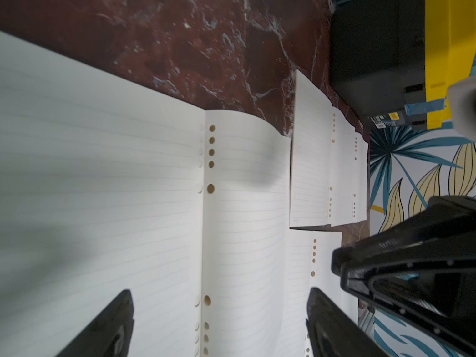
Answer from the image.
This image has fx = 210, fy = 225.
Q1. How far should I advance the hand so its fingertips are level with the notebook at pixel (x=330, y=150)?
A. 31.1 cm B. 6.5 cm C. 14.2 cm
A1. A. 31.1 cm

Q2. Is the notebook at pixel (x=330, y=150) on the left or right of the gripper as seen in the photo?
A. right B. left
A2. A. right

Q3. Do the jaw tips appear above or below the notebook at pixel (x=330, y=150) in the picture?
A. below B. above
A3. A. below

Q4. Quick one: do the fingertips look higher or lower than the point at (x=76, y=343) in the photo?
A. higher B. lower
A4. A. higher

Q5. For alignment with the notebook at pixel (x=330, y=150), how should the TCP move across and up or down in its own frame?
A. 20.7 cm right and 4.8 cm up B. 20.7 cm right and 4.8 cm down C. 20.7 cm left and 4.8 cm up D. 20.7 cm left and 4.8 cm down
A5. B. 20.7 cm right and 4.8 cm down

